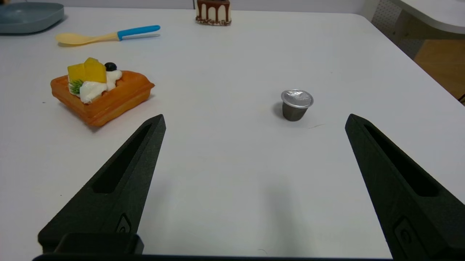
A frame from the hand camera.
(1) I'm curious how wide the silver-rimmed dark capsule cup at (296, 104) is. Use metres.
Solution: 0.035
